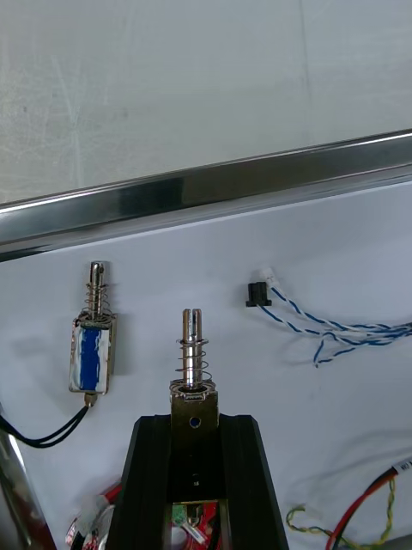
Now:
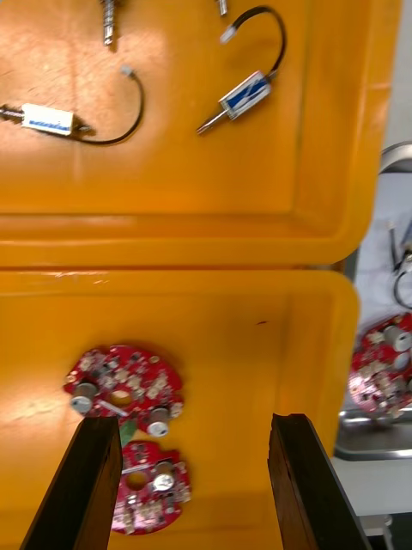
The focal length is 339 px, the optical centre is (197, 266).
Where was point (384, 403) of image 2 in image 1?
out of view
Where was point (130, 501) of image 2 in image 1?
out of view
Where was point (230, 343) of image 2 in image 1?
out of view
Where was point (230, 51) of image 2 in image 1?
out of view
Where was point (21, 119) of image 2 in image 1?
out of view
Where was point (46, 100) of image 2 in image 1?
out of view
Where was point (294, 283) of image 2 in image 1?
out of view
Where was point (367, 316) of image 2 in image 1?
[77, 488]
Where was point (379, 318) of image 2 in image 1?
[100, 486]
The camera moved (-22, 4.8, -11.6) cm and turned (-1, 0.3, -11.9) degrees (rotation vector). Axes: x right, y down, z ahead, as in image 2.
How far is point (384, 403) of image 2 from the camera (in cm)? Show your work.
In image 1: out of view, so can't triangulate
Estimated depth ≈ 29.0 cm
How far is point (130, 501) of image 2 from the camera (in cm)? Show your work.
In image 1: out of view, so can't triangulate
Estimated depth ≈ 29.6 cm
